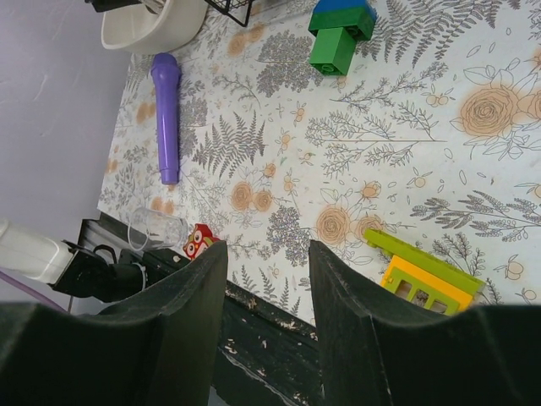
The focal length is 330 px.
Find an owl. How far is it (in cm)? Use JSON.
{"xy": [201, 238], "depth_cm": 46.4}
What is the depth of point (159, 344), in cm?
6.0
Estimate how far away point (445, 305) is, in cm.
25.1
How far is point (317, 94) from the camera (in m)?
0.39
